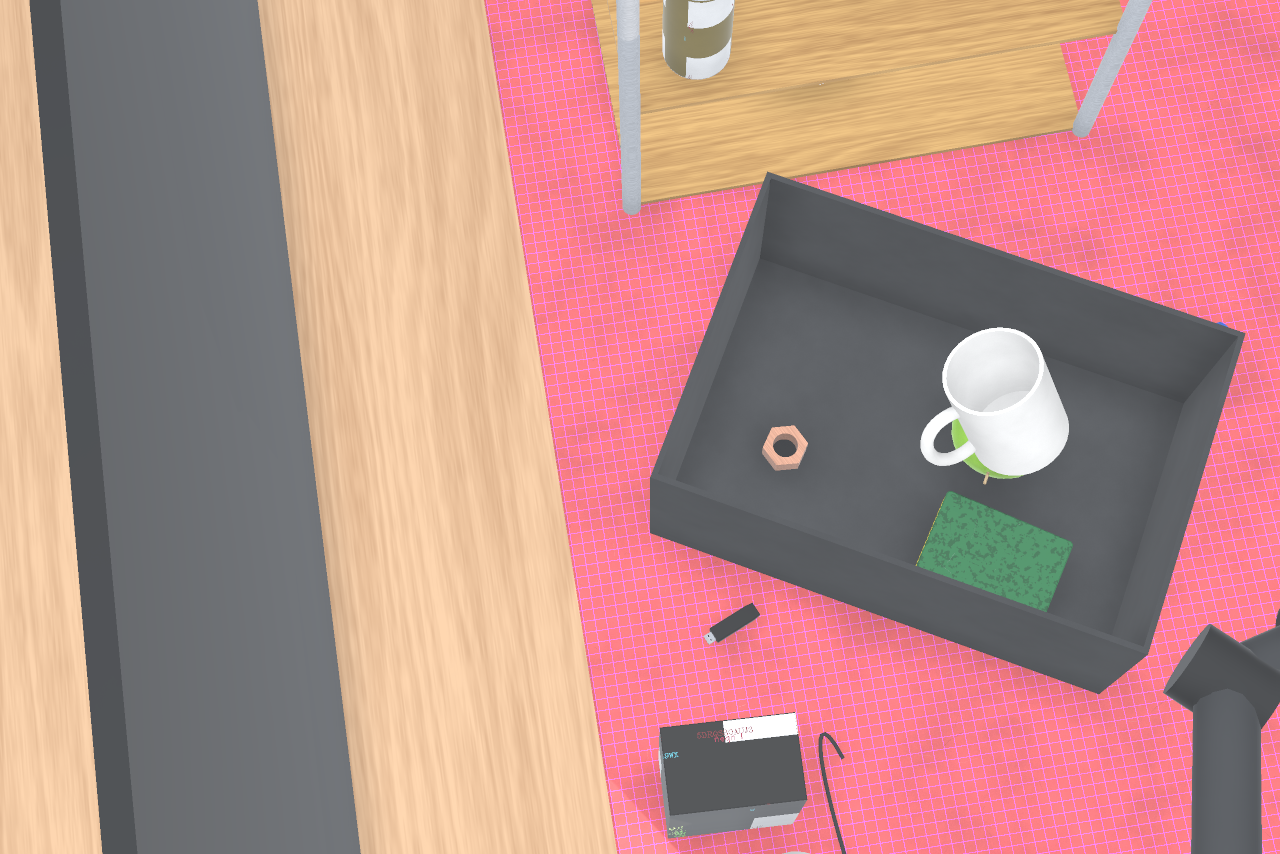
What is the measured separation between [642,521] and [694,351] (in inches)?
6.00

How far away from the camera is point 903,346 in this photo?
1740mm

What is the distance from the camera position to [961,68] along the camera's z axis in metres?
1.811

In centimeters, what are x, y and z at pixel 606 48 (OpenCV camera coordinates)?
(-2.9, -33.0, 181.8)

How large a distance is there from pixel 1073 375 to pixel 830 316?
0.207 meters

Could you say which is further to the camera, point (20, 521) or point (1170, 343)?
point (20, 521)

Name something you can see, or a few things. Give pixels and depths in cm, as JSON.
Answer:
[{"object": "sponge", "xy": [994, 552], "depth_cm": 166.0}, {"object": "mug", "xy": [997, 385], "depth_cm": 162.7}]

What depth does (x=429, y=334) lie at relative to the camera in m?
2.427

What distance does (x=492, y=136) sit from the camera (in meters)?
2.500

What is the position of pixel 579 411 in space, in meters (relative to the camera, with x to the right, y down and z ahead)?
(-0.050, -0.013, 1.727)

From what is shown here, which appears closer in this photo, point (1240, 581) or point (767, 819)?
point (767, 819)

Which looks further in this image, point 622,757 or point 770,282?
point 770,282

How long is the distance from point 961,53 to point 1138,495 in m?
0.388

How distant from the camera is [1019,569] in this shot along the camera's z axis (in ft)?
5.434

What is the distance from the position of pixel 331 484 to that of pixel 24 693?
40.7cm

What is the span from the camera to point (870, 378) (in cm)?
173.2

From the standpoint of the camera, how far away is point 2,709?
2.302m

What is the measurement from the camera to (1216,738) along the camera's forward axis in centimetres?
138.6
